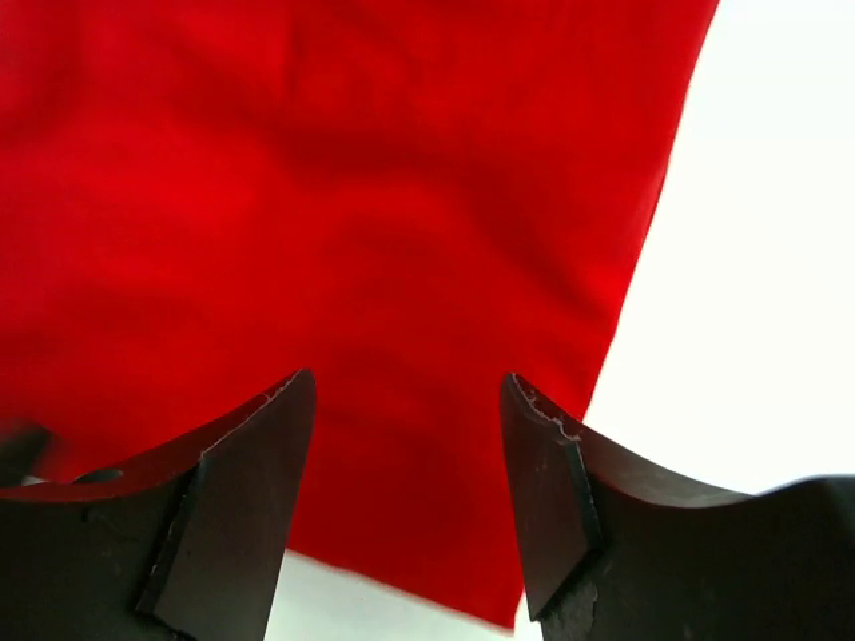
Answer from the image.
### How far ahead of the fingertips is the red cloth at (393, 196), measured along the gripper's pointing direction?
Options: 71 millimeters | 142 millimeters | 36 millimeters | 18 millimeters
71 millimeters

### Is the arm lined up on the red cloth at (393, 196), give or take 30 millimeters?
Options: No | Yes
Yes

